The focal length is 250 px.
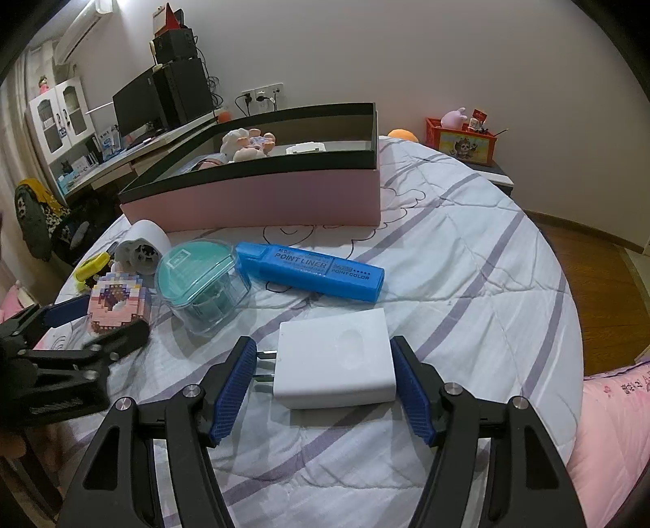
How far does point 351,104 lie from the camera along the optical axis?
29.7 centimetres

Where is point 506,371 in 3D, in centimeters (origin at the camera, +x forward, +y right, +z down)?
(9.1, 9.1, 4.5)

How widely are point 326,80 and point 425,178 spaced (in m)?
1.161

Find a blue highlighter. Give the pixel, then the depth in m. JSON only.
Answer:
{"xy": [308, 270], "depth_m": 0.142}

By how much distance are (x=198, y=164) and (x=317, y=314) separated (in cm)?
21.5

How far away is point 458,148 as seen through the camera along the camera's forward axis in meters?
0.897

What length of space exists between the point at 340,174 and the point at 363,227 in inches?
1.73

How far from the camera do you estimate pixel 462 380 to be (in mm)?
94

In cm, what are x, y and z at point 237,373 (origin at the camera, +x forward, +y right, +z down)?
(8.8, -3.2, 3.7)

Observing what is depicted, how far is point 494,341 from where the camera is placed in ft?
0.339

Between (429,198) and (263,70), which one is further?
(263,70)

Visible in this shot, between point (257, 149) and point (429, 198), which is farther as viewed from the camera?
point (257, 149)

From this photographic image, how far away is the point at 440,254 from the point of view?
150 mm

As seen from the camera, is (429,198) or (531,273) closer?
(531,273)

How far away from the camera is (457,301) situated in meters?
0.124

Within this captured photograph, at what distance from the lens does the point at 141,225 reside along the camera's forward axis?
163mm

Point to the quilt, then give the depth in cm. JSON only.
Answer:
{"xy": [467, 264], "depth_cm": 14.0}

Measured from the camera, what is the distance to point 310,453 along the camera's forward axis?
3.36 inches

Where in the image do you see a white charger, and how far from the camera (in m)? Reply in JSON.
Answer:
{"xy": [337, 358], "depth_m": 0.097}

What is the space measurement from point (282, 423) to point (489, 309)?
0.401ft
